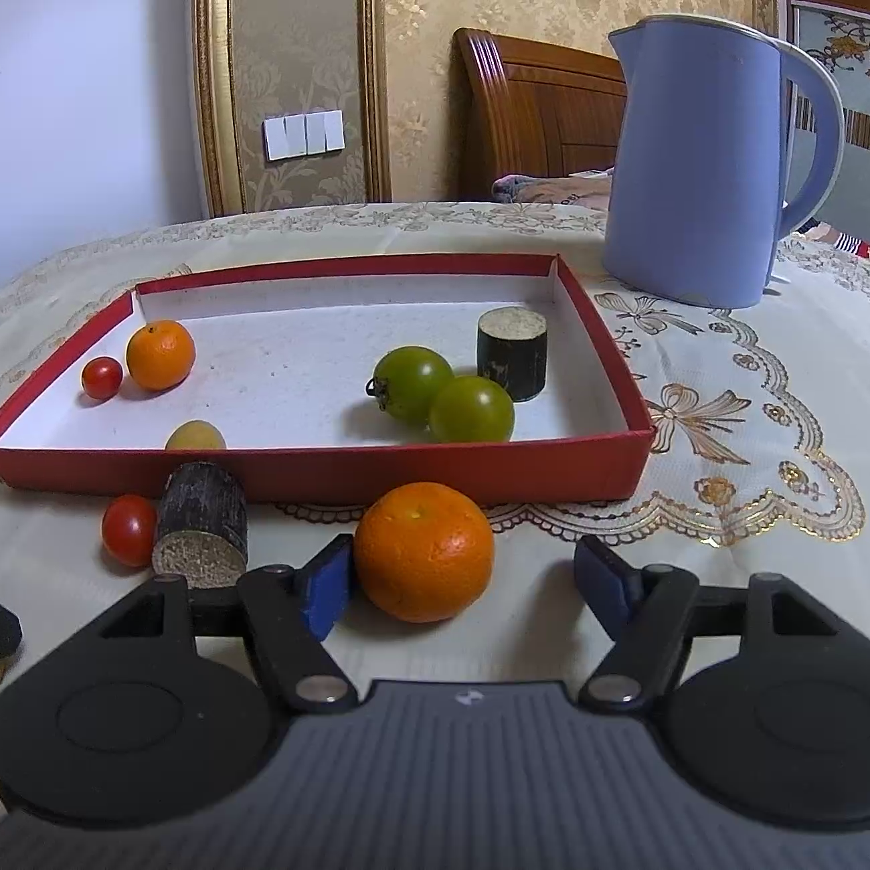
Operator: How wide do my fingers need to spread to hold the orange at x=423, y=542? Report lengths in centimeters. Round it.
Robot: For the orange at x=423, y=542, the width is 4 cm.
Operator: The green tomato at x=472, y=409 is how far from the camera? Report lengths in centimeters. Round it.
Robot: The green tomato at x=472, y=409 lies at roughly 19 cm from the camera.
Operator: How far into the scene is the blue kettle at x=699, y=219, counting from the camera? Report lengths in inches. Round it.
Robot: The blue kettle at x=699, y=219 is at a depth of 13 in.
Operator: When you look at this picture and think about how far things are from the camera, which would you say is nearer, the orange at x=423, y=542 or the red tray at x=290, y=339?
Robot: Between the orange at x=423, y=542 and the red tray at x=290, y=339, the one closer to the camera is the orange.
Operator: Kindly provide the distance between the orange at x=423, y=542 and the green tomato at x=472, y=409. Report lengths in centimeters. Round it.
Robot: From the orange at x=423, y=542 to the green tomato at x=472, y=409 it is 8 cm.
